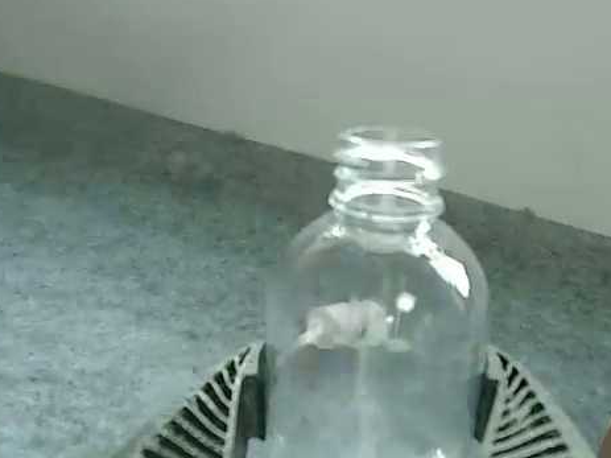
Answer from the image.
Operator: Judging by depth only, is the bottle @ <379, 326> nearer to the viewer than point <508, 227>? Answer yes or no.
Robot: Yes.
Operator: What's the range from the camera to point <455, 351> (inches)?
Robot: Roughly 4.2 in from the viewpoint.
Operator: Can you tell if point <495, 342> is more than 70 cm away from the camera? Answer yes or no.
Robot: No.
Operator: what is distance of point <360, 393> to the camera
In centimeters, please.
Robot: Estimated at 10.6 cm.
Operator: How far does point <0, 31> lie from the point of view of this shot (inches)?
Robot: Looks like 22.3 in.
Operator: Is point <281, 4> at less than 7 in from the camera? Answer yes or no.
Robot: No.
